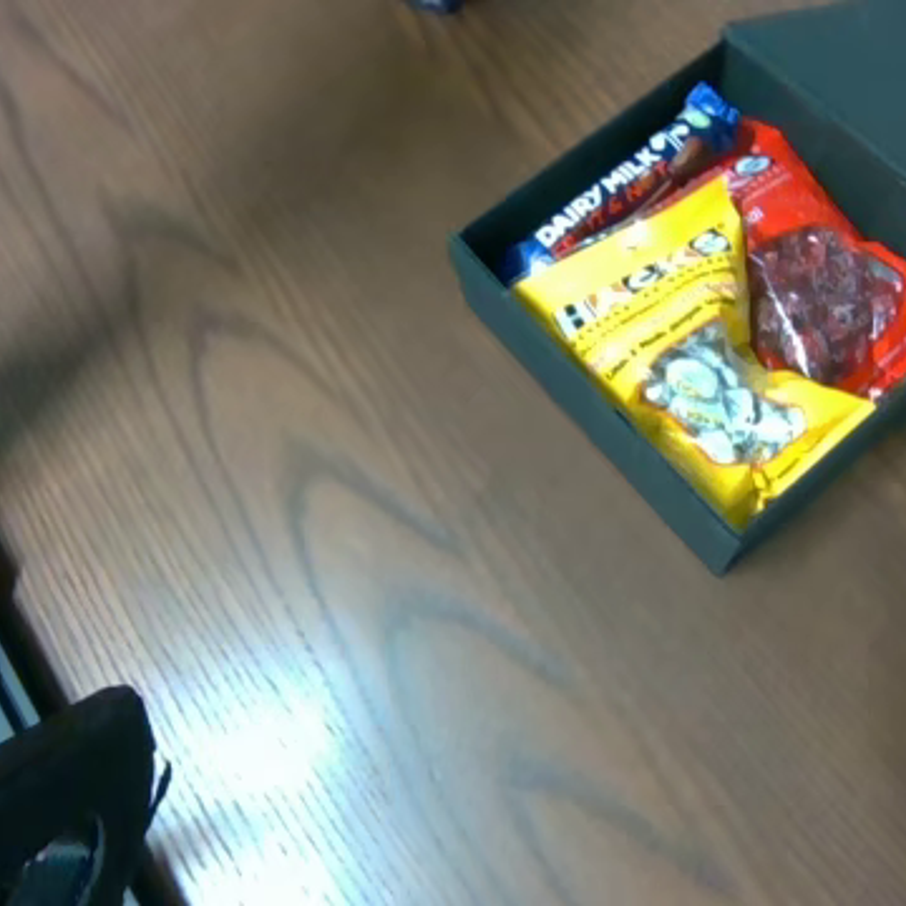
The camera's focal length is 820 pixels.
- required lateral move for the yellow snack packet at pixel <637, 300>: Right.
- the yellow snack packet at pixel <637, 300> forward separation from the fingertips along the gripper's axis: 29.9 cm.
